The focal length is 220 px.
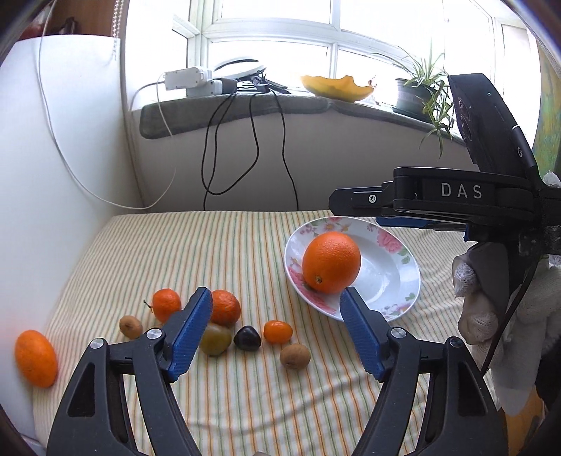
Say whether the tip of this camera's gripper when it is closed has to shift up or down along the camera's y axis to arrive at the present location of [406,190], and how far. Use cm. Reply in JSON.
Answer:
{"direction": "up", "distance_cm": 5.2}

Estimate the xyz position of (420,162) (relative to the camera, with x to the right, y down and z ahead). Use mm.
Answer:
(405, -198, 481)

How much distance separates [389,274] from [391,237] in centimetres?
5.7

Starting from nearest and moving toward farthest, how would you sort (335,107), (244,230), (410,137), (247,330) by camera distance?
(247,330)
(244,230)
(335,107)
(410,137)

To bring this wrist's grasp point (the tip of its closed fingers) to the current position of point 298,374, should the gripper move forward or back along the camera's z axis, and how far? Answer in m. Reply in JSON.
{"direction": "forward", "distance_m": 0.036}

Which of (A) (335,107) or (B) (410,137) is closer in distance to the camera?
(A) (335,107)

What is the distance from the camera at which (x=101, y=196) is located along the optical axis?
31.8cm

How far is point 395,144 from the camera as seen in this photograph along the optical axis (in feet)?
1.474

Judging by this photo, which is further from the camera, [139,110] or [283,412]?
[139,110]

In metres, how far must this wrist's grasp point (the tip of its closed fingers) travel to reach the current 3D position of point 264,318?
0.105

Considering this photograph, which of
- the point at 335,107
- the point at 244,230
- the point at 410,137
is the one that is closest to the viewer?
the point at 244,230

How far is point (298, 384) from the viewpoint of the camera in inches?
6.23

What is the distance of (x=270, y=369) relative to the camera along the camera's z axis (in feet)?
0.560

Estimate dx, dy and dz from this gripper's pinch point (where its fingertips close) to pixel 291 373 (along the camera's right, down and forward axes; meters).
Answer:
(0.015, 0.094, 0.037)

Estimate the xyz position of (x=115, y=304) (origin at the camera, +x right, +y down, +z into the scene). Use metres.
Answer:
(-0.203, 0.090, 0.206)

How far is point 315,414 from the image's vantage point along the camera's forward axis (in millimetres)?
134

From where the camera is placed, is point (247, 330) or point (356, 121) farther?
point (356, 121)

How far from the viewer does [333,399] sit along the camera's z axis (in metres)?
0.146

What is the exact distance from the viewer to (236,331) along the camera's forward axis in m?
0.203

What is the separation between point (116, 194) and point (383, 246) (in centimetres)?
52.2

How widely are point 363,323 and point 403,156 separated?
21.42 inches

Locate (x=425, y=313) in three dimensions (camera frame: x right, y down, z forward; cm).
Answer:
(19.0, 10.2, 21.2)

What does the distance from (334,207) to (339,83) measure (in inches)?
15.28

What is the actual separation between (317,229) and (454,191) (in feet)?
0.780

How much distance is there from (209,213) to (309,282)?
0.741ft

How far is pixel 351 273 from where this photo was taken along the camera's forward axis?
20.8 centimetres

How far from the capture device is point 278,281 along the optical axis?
0.258 meters
